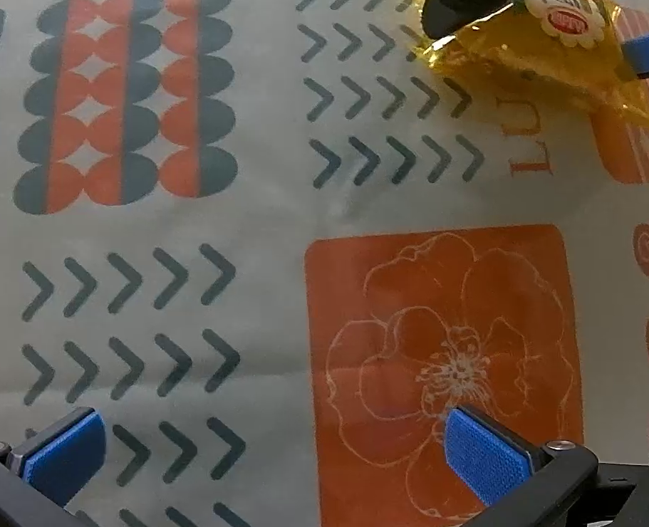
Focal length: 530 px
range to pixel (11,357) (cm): 15.0
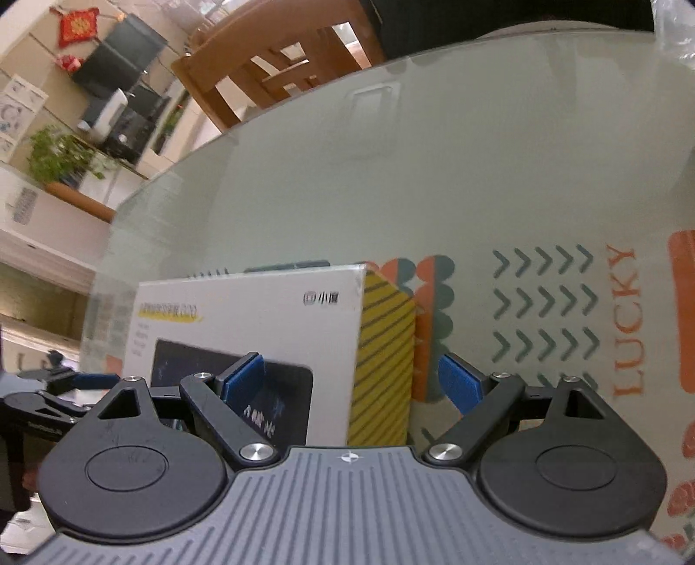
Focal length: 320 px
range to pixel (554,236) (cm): 18.7
